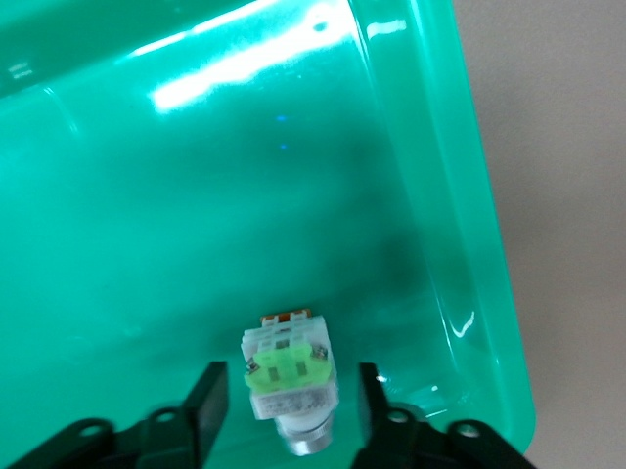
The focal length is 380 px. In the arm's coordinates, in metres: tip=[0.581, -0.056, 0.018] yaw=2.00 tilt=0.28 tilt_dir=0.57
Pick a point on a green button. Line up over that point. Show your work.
Green button: at (286, 376)
Spot straight below the gripper: (292, 381)
Gap right in the image ≈ -0.002 m
Gap up in the image ≈ 0.008 m
Image right, in the arm's axes = (cos(yaw), sin(yaw)) = (cos(2.00), sin(2.00)) = (-0.416, 0.909)
Image up, in the arm's axes = (-sin(yaw), cos(yaw)) = (-0.909, -0.416)
Move = gap right × image right + gap up × image up = -0.002 × (-0.416, 0.909) + 0.008 × (-0.909, -0.416) = (-0.006, -0.005) m
Target = tip + move = (0.581, -0.056) + (-0.006, -0.005) = (0.575, -0.061) m
Distance to move = √((-0.006)² + (-0.005)²) = 0.008 m
Lined up before the move (within 0.02 m)? 0.008 < 0.02, so yes
